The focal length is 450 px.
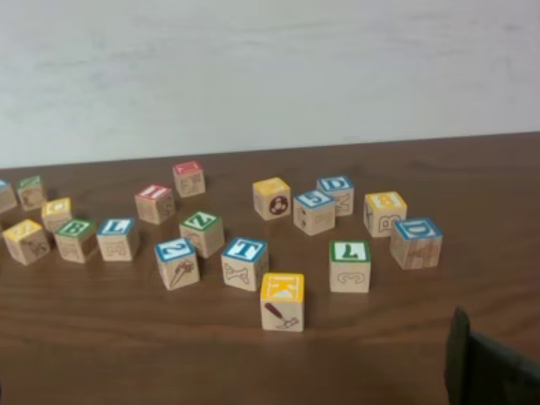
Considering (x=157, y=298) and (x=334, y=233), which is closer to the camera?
(x=157, y=298)

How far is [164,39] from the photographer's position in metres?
0.547

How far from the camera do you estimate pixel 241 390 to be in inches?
11.17

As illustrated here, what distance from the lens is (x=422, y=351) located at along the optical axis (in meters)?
0.308

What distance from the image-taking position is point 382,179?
0.526 m

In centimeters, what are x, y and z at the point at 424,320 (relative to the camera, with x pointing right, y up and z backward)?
(10.9, -8.5, -33.3)

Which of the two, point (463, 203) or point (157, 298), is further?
point (463, 203)

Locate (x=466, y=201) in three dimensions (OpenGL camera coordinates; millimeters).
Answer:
(193, 0, -473)

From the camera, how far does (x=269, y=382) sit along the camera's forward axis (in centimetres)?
28.9

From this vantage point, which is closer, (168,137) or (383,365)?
(383,365)

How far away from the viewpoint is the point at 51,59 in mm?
553

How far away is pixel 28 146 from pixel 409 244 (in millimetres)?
532

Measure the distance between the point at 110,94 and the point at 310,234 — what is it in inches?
13.28

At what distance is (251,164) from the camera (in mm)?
581

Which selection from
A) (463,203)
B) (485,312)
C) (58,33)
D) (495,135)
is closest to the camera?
(485,312)

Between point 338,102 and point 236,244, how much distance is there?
0.297m

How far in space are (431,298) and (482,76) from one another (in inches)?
13.64

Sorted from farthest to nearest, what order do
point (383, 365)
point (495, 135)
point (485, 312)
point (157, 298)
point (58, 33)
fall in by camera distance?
1. point (495, 135)
2. point (58, 33)
3. point (157, 298)
4. point (485, 312)
5. point (383, 365)

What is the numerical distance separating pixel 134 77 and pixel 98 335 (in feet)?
1.186

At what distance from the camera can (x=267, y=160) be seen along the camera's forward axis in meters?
0.590

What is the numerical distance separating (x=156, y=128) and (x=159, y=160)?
44 mm

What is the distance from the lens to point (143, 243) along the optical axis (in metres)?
0.435

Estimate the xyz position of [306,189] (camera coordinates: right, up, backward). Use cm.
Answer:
(3.9, 1.4, -51.6)
